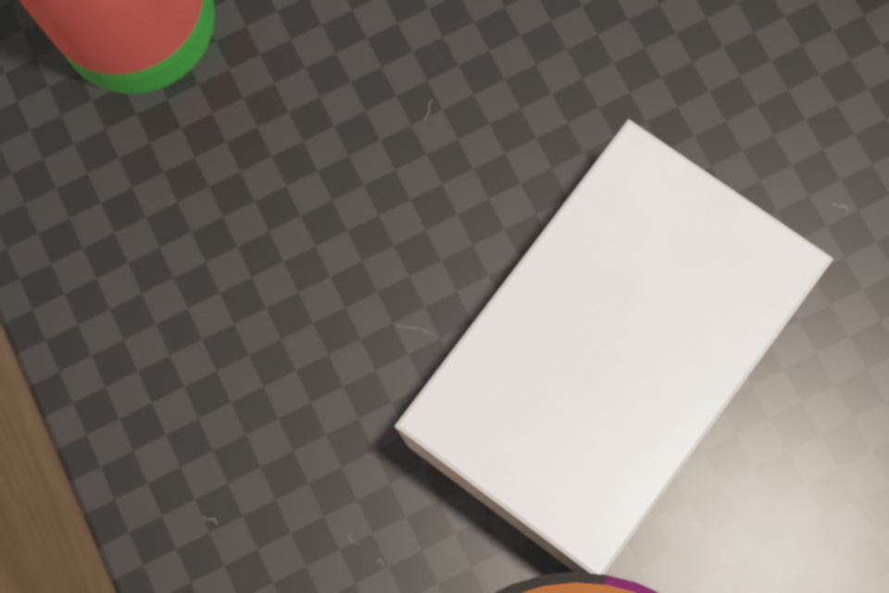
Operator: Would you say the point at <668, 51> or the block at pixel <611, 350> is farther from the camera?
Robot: the point at <668, 51>
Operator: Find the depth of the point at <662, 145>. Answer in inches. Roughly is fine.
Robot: 15 inches
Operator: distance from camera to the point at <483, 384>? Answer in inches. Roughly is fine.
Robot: 14 inches
